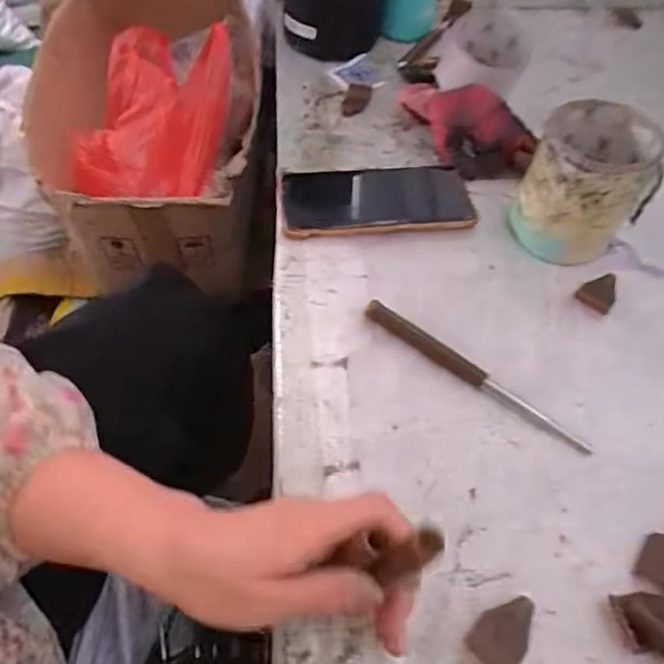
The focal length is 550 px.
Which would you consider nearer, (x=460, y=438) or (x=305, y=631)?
(x=305, y=631)

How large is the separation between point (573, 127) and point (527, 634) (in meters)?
0.355

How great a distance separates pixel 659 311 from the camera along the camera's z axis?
16.63 inches

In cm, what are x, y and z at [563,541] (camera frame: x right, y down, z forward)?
(13.4, 12.2, 32.2)

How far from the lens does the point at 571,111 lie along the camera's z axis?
1.356 ft

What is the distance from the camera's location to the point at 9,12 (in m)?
1.752

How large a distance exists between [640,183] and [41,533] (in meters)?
0.434

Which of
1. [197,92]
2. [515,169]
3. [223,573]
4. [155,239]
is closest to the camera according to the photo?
[223,573]

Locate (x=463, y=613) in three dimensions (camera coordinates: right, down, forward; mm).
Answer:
(71, 151, 298)

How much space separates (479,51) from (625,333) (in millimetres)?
352

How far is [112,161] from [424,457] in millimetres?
532

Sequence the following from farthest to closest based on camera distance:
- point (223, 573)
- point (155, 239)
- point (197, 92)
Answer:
1. point (197, 92)
2. point (155, 239)
3. point (223, 573)

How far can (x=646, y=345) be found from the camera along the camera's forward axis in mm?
405

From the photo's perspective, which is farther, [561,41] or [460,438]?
[561,41]

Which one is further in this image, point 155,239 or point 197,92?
point 197,92

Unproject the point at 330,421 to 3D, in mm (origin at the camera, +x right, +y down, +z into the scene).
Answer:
(-1, 58, 360)

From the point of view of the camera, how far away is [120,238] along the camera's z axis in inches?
26.41

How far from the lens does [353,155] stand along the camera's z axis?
544 mm

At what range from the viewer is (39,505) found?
28.4 centimetres

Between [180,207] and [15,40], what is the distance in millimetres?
1602

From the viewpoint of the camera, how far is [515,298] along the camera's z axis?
16.66 inches

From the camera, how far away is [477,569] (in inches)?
12.29

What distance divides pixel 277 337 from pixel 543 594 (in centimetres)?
22.7
